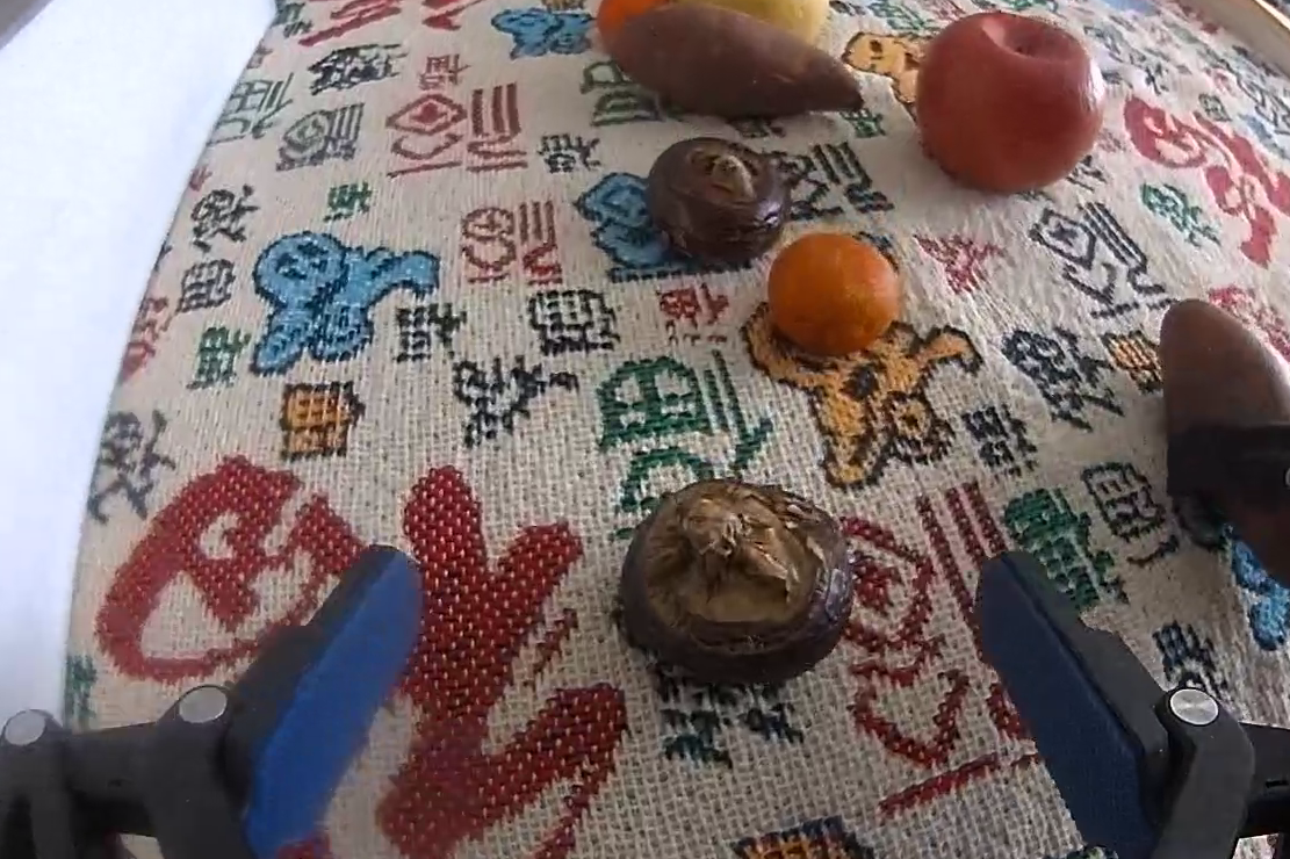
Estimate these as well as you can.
The Euclidean distance from the sweet potato at pixel (x=706, y=59) to the patterned woven desk cloth at pixel (x=416, y=322) measures 132 mm.
Seen from the camera, of the sweet potato and the dark-brown round mangosteen-like fruit at pixel (x=739, y=578) the further one is the sweet potato.
The width of the dark-brown round mangosteen-like fruit at pixel (x=739, y=578) is 41 mm.
